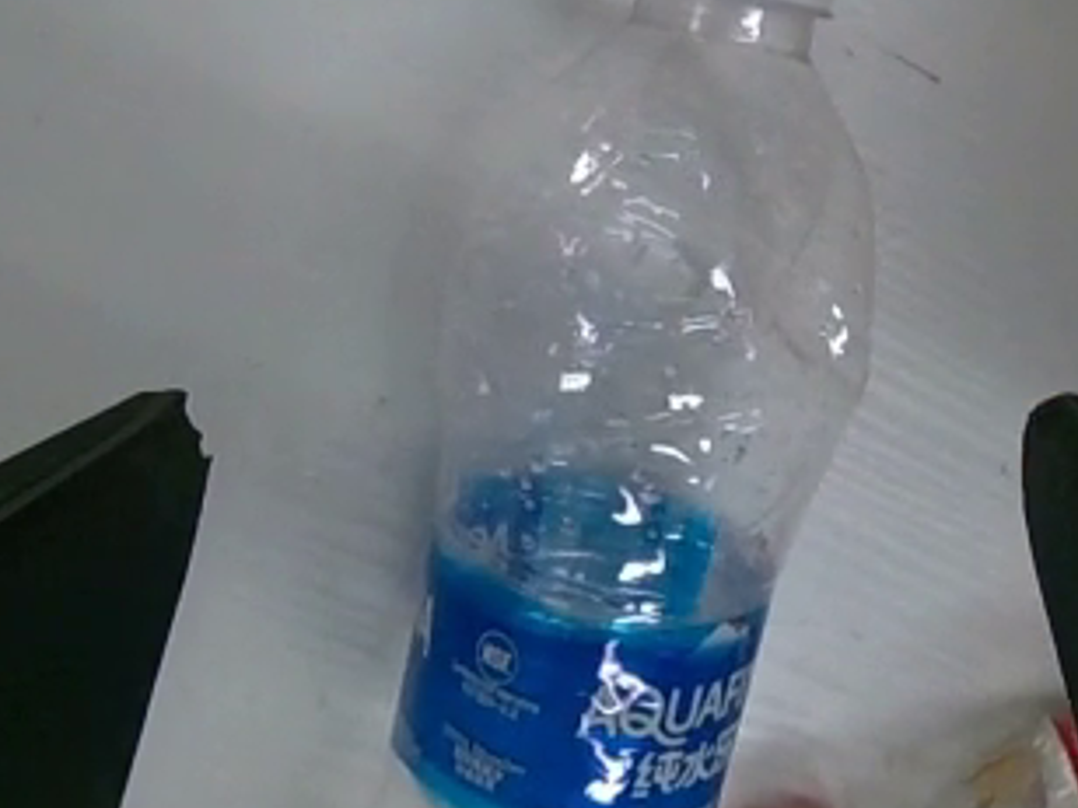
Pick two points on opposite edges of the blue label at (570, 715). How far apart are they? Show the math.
Physical span: about 5.3 cm
Opposite edges: (407, 686), (734, 744)
Apparent span = sqrt((734 - 407)^2 + (744 - 686)^2) = 332 px
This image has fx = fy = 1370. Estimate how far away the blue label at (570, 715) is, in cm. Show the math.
Depth = focal length * physical span / apparent span = 1370 * 5.3 / 332 = 21.9 cm
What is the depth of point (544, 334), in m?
0.245
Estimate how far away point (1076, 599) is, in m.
0.130
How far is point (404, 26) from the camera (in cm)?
23.2
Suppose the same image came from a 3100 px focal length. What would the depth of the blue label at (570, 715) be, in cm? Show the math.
Depth = focal length * physical span / apparent span = 3100 * 5.3 / 332 = 49.5 cm
